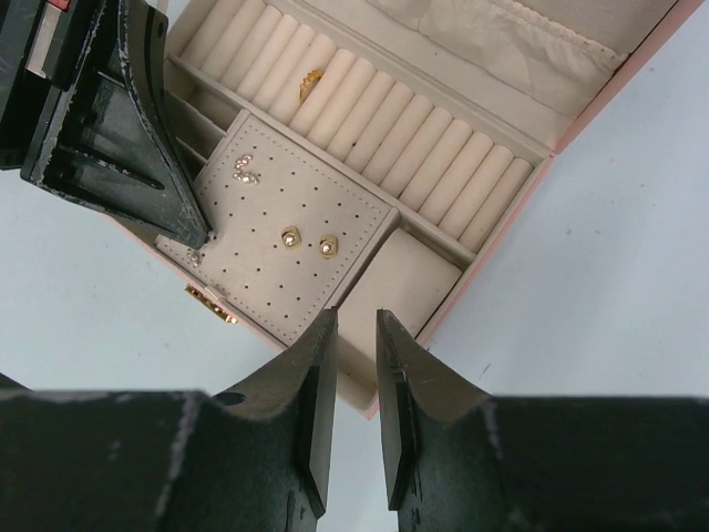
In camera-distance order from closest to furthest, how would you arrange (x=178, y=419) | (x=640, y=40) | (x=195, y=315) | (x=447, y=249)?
1. (x=178, y=419)
2. (x=640, y=40)
3. (x=447, y=249)
4. (x=195, y=315)

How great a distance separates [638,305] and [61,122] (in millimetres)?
346

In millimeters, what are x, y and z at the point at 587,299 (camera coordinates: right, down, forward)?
(153, 20, 290)

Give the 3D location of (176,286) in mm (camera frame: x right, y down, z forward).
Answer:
(-142, 13, 334)

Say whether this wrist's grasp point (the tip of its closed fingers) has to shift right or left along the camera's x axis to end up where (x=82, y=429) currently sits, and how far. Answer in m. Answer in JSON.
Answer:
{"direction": "left", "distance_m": 0.020}

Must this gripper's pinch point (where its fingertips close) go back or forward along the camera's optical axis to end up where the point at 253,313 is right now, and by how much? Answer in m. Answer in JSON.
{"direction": "forward", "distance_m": 0.095}

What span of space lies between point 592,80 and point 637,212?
0.136m

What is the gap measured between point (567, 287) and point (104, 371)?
35.3 cm

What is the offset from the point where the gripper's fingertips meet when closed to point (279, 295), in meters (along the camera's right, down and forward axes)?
(-0.044, -0.003, 0.094)

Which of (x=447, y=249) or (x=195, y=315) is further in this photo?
(x=195, y=315)

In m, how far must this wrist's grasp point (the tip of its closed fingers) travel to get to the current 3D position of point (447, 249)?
0.104

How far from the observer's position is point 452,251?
235 mm

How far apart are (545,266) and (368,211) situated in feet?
0.450

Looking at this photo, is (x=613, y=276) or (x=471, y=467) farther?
(x=613, y=276)

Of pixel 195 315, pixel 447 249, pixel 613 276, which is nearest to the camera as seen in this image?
pixel 447 249

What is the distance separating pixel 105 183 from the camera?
220mm

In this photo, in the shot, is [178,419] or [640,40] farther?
[640,40]

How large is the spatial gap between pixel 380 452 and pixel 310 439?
24.7 centimetres

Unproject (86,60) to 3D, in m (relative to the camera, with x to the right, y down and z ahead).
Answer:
(-0.122, -0.094, 0.191)

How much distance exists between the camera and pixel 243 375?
32.2 centimetres

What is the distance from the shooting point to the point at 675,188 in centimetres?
28.5

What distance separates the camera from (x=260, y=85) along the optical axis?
26.1 cm

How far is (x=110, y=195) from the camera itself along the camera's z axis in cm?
22.3

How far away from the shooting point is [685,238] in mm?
282

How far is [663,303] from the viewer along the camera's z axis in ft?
0.926

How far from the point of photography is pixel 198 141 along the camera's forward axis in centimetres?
27.3

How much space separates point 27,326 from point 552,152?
41.0 centimetres
